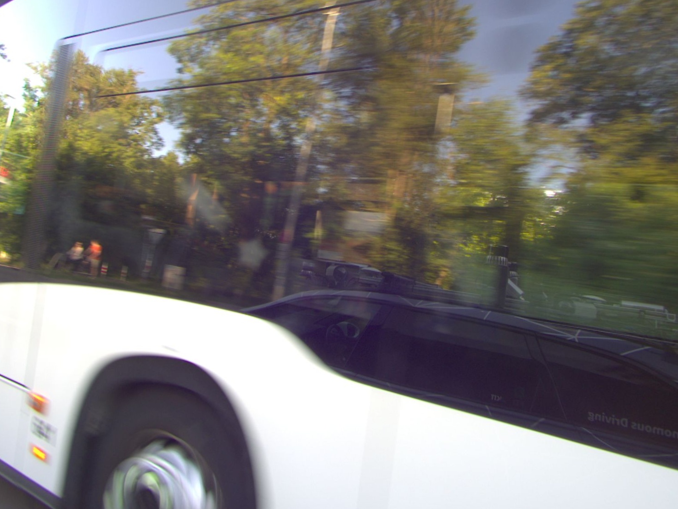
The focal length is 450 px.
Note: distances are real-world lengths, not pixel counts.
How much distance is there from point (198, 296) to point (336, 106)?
4.39 feet

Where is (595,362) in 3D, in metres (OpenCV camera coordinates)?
(1.70, 0.70, 3.17)

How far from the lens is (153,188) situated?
5.89ft

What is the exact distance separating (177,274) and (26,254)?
937 mm

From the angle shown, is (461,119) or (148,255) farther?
(148,255)

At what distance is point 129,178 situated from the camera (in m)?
1.82

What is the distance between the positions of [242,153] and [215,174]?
22 cm

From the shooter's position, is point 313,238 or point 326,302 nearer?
point 313,238

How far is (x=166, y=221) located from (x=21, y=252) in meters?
1.12

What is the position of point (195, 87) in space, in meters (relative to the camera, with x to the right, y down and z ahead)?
(-0.54, -0.60, 1.66)

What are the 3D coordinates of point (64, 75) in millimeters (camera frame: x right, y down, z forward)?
(-1338, -839, 2121)

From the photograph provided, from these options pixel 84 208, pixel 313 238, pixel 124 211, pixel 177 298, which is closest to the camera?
pixel 313 238

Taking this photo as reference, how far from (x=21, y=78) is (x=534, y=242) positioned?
277 centimetres

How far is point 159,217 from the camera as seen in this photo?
6.03 feet

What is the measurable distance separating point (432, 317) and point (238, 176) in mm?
1174

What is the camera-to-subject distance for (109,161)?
182cm

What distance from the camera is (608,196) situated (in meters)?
1.09

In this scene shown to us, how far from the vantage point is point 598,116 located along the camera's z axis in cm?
113

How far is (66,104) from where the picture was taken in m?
2.09

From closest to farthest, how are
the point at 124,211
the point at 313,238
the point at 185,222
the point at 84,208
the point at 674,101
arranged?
the point at 674,101 < the point at 313,238 < the point at 124,211 < the point at 185,222 < the point at 84,208

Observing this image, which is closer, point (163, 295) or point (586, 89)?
point (586, 89)

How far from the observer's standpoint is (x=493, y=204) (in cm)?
119

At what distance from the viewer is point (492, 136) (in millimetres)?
1187
